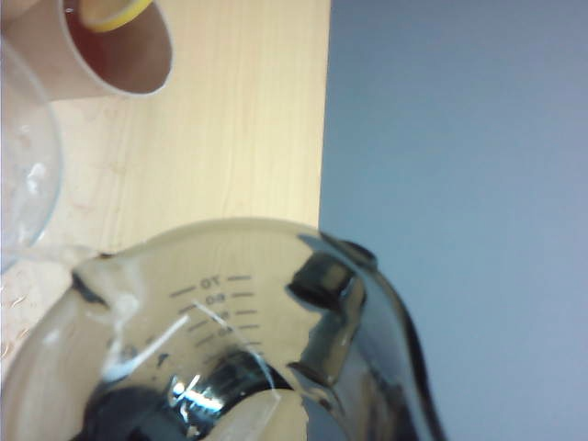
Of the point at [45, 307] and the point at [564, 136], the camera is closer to the point at [45, 307].
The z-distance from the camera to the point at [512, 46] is 20.9 inches.
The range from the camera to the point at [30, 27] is 9.4 inches.
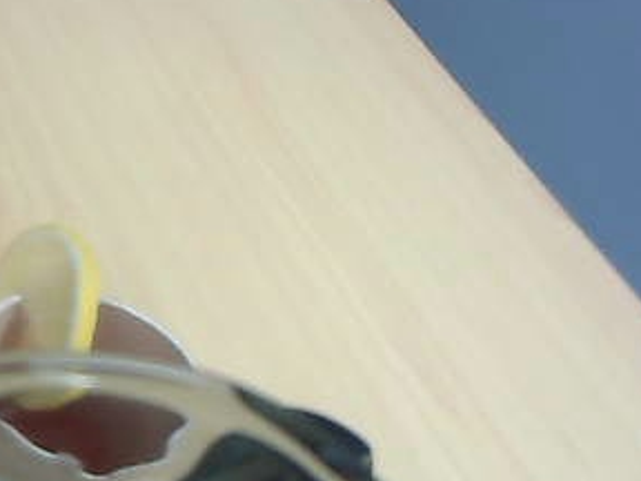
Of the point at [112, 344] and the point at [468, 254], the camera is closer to the point at [112, 344].
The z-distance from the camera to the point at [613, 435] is 21.6 inches.
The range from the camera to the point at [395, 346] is 20.8 inches.
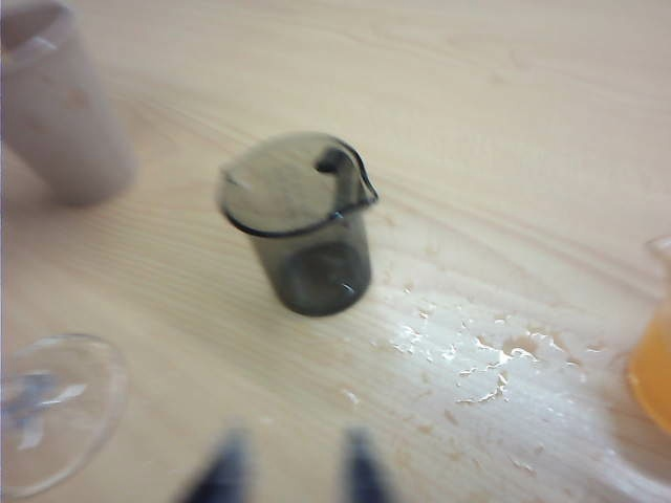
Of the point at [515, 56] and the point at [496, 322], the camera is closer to the point at [496, 322].
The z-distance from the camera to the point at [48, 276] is 10.3 inches.
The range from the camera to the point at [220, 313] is 9.1 inches.
